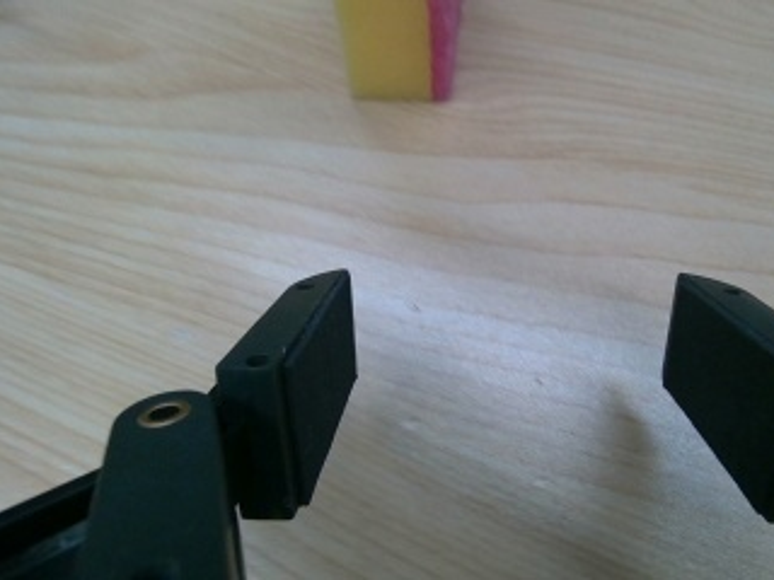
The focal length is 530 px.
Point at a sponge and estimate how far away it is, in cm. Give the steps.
Position in the image: (400, 32)
Opposite edges: (347, 50), (455, 50)
Span in the image = 455 - 347 = 108 px
Real span: about 3.1 cm
Distance = focal length * real span / span in the image = 530 * 3.1 / 108 = 15.2 cm
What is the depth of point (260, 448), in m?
0.07
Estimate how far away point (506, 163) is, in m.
0.15
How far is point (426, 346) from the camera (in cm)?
12.2
